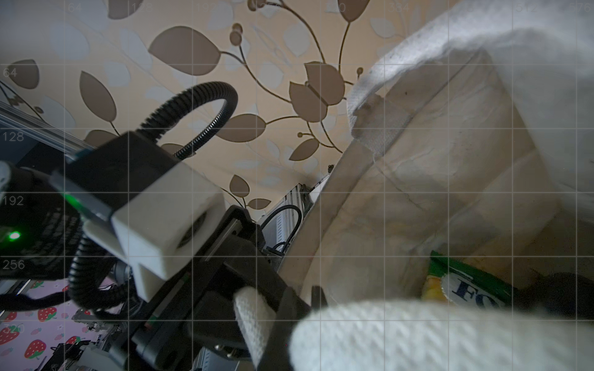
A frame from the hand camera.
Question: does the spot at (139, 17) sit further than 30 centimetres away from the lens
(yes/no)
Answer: yes

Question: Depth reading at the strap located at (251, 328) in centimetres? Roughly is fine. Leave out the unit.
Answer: 9

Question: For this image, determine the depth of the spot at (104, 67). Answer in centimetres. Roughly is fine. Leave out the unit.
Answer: 49

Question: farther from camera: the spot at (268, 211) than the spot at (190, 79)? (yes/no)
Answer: yes

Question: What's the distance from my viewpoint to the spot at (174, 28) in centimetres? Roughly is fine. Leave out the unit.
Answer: 46

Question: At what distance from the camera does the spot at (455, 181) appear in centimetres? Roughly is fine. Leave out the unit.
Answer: 21

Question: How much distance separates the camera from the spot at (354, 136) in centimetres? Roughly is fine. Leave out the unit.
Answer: 18

